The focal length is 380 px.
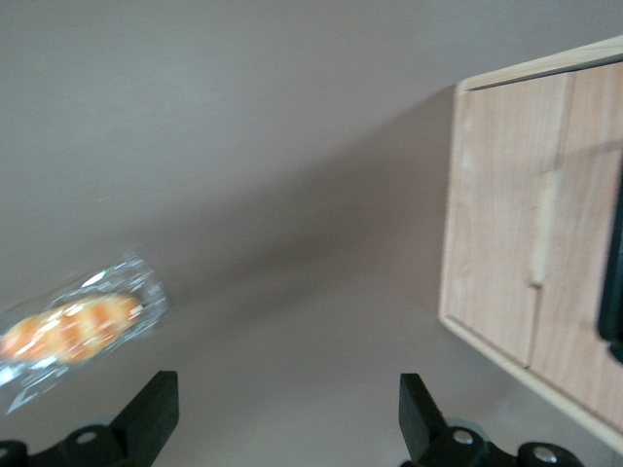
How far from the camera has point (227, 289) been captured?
472 mm

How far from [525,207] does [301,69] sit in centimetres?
29.3

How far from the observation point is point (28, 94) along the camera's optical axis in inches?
14.43

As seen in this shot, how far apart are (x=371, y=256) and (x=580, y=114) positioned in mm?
279

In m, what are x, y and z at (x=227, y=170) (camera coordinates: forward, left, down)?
(0.438, 0.101, -0.079)

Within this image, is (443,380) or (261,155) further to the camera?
(443,380)

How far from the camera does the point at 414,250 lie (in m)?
0.537

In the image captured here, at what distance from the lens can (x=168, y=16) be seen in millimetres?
385

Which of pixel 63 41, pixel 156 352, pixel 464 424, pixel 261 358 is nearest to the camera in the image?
pixel 63 41

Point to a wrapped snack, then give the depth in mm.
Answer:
[73, 327], 424 mm

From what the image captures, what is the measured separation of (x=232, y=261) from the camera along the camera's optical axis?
46.6 cm

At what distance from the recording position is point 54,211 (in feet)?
1.298

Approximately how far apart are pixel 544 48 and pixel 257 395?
62.0 centimetres

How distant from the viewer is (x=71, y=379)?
43.9 cm

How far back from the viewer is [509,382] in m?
0.665

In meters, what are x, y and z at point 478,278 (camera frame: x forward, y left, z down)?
(0.483, -0.211, 0.051)

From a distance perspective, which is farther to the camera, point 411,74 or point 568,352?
point 411,74

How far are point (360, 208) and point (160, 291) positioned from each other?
0.270m
